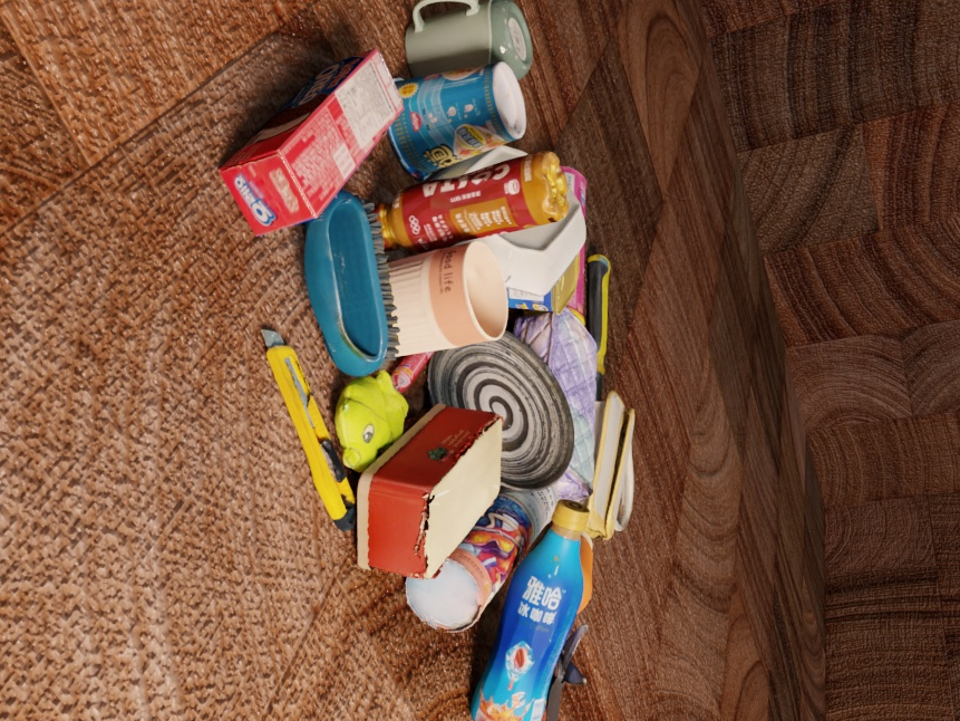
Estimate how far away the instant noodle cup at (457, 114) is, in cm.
96.2
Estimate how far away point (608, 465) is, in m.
1.210
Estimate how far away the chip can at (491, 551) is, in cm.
92.7
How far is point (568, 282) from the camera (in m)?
1.182
